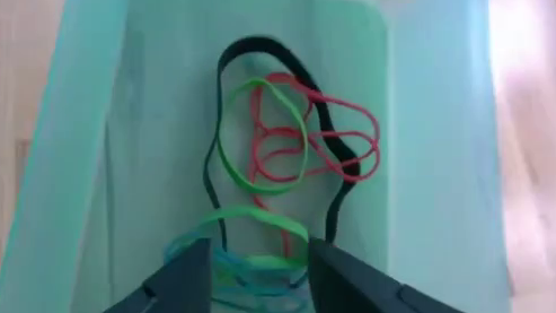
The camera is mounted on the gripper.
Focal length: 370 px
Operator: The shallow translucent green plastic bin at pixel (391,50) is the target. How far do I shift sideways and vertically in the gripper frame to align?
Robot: 9.3 centimetres to the right and 6.1 centimetres up
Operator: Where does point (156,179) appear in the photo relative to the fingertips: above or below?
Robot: above
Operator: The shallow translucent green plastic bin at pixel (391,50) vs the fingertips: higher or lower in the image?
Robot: higher
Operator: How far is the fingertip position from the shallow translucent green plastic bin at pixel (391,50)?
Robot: 19.6 centimetres
